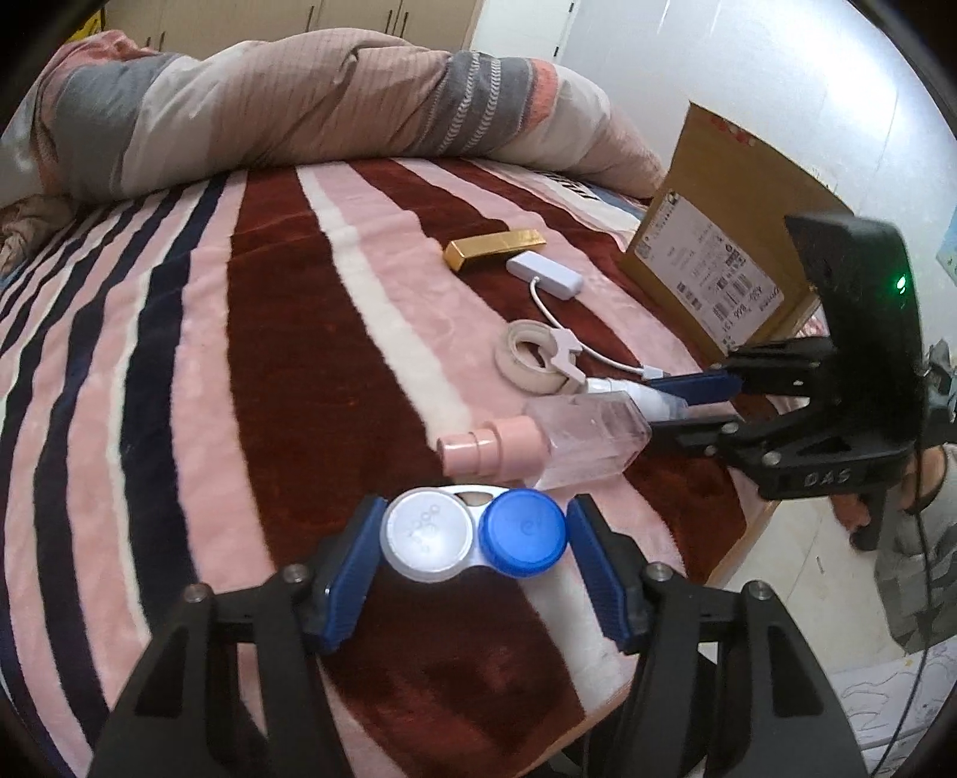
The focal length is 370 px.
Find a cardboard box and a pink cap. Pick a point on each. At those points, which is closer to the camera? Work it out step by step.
Cardboard box: pixel (712, 252), depth ~ 22.2 cm
Pink cap: pixel (506, 449), depth ~ 13.1 cm
Compare the depths: 13.1 < 22.2
Answer: pink cap
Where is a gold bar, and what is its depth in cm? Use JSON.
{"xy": [460, 252], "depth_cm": 23.3}
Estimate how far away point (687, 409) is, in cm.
19.2
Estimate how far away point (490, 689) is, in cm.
9.4
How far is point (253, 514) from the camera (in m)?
0.108
